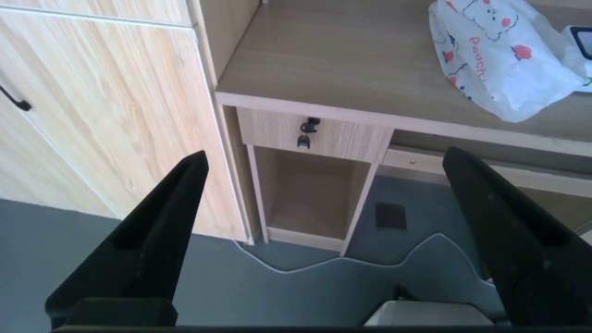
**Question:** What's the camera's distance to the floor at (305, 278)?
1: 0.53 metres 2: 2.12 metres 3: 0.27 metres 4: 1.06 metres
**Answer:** 4

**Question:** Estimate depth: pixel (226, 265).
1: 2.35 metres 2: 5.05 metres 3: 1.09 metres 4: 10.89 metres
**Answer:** 3

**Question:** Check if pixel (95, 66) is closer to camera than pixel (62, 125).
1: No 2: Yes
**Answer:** 2

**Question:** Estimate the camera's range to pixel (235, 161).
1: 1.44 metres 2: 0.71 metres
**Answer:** 2

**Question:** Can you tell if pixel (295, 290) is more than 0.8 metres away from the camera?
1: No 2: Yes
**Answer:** 2

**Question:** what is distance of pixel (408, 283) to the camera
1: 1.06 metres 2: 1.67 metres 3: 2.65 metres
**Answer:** 1

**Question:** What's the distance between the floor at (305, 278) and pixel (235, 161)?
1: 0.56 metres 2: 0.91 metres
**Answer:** 1

